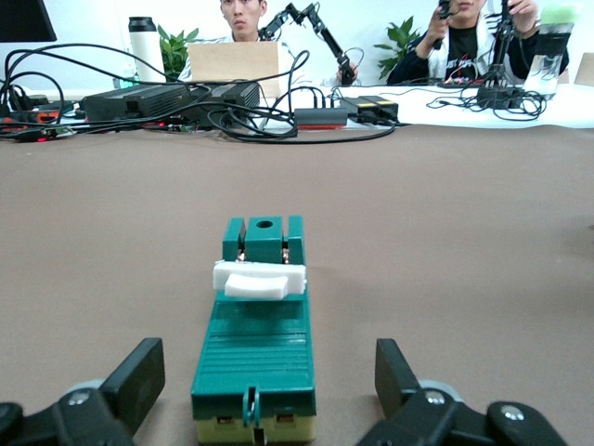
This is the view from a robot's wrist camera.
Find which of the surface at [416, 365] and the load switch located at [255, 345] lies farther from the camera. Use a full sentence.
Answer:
Of the surface at [416, 365] and the load switch located at [255, 345], the one sitting further away is the surface at [416, 365].
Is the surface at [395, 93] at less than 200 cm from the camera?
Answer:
Yes.
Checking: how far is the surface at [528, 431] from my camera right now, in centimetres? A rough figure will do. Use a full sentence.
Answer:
Seen from the camera, the surface at [528, 431] lies at a depth of 9 cm.
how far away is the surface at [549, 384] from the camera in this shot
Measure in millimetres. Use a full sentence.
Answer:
Seen from the camera, the surface at [549, 384] lies at a depth of 157 mm.
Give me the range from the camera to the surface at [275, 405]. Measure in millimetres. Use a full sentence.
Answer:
The surface at [275, 405] is at a depth of 125 mm.
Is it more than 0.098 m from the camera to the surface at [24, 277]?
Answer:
Yes.
